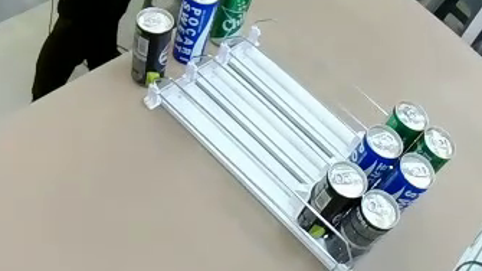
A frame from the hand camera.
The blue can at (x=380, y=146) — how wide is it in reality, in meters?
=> 0.063 meters
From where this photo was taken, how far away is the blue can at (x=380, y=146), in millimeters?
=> 621 millimeters
